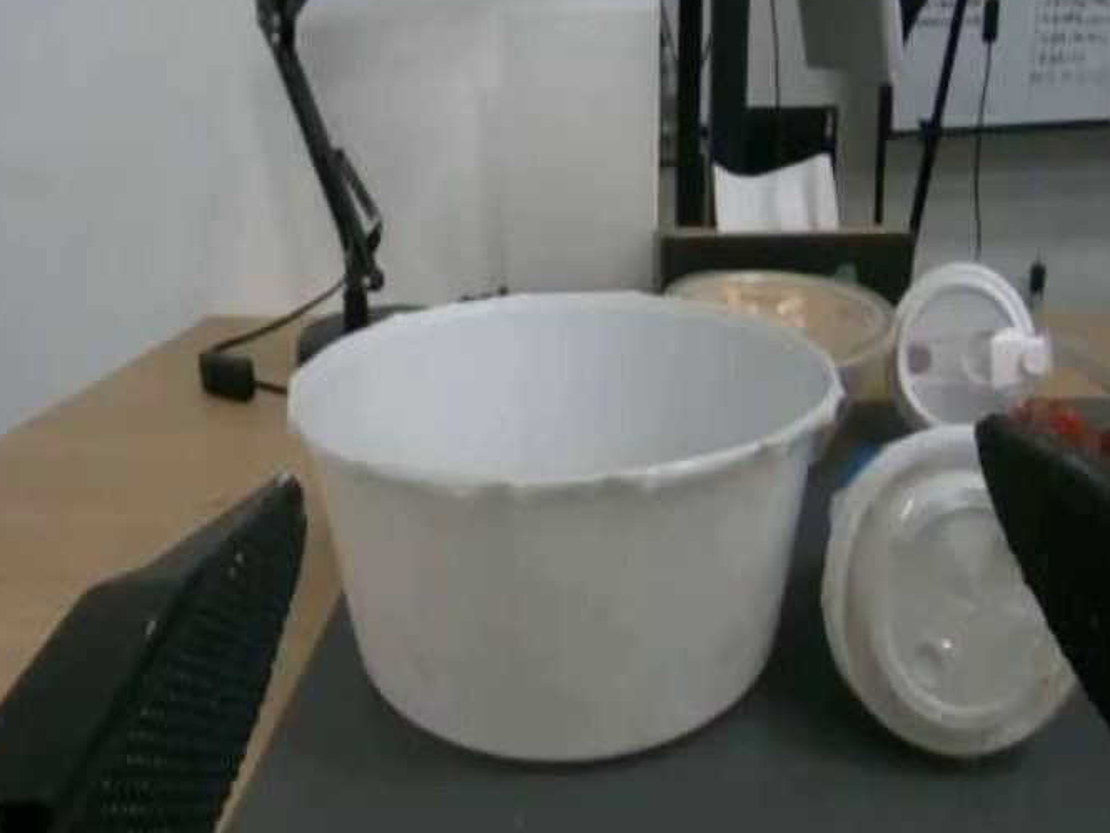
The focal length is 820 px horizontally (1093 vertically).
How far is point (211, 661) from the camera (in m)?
0.09
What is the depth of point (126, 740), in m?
0.07
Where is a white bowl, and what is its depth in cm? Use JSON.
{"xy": [553, 596], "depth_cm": 26.0}
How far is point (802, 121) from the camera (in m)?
2.66
